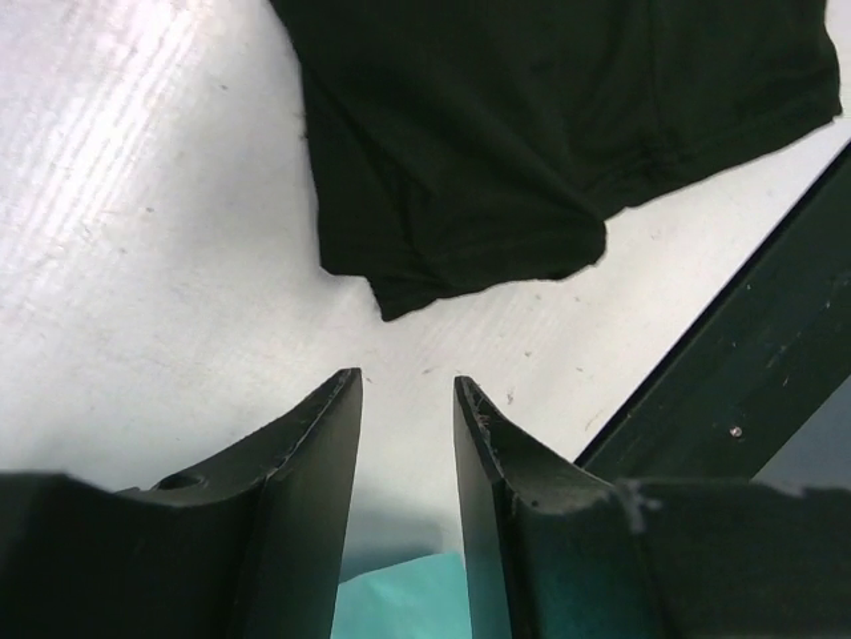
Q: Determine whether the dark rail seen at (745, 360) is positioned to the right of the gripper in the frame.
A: Yes
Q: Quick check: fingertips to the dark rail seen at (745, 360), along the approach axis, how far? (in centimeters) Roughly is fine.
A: Roughly 9 cm.
